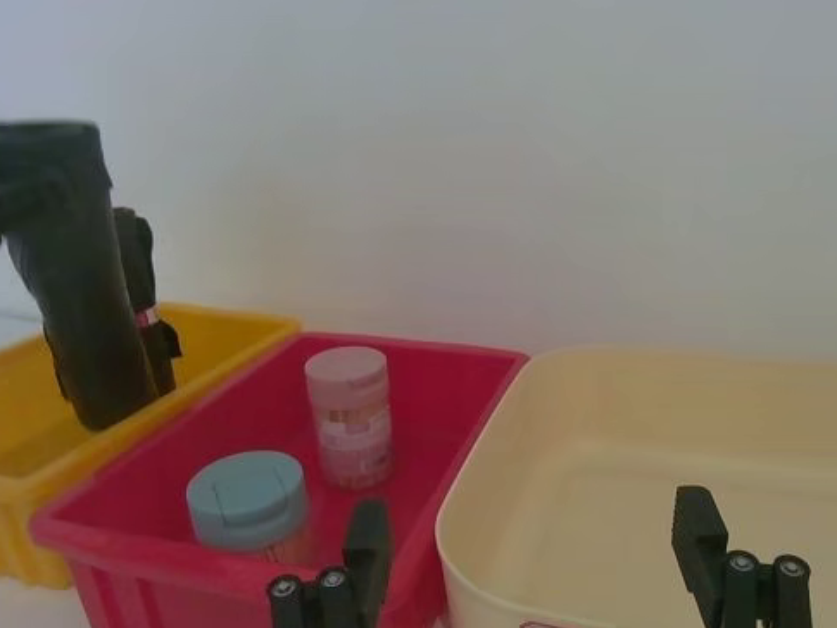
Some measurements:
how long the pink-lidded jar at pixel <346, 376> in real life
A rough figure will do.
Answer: 9 centimeters
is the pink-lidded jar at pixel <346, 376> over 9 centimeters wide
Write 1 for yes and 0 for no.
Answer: 0
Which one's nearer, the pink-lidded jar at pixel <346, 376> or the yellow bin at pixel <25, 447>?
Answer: the pink-lidded jar
